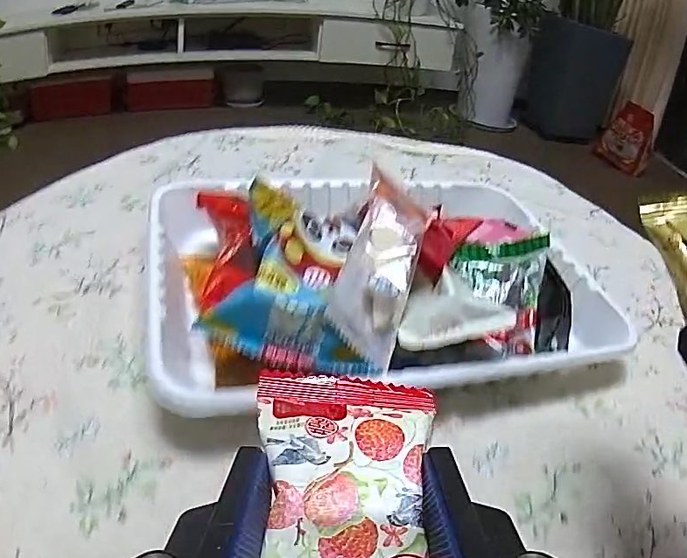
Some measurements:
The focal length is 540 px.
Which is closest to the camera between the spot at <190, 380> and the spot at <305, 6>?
the spot at <190, 380>

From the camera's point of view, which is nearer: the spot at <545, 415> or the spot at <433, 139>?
the spot at <545, 415>

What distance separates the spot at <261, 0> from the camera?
approx. 1.83 metres

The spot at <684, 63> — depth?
approx. 2.10 metres

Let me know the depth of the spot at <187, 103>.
approx. 1.90 metres

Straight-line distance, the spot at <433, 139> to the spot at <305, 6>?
approx. 0.67 metres

